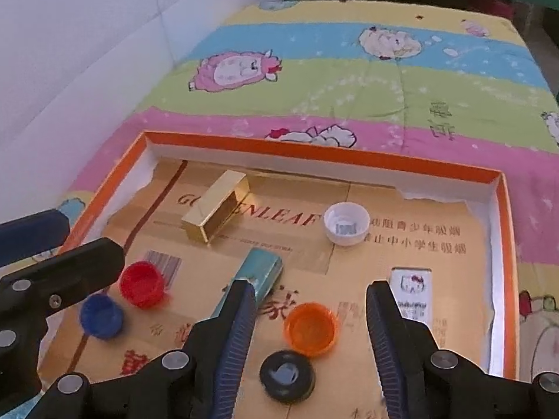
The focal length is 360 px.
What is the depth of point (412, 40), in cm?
45.7
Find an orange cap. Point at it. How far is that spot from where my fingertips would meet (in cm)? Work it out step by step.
Where the fingertips would meet: at (316, 296), depth ≈ 12.9 cm
Orange cap: at (311, 326), depth ≈ 19.7 cm
Forward = object depth - fingertip depth = 19.7 - 12.9 = 6.8 cm
Right of the fingertips ≈ -0.2 cm
Down from the fingertips ≈ 3.7 cm
Distance = sqrt(forward^2 + right^2 + down^2) = sqrt(6.8^2 + (-0.2)^2 + 3.7^2) = 7.7 cm
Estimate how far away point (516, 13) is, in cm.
161.8
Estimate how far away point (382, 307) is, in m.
0.104
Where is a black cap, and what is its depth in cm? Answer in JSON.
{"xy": [288, 379], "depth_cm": 17.3}
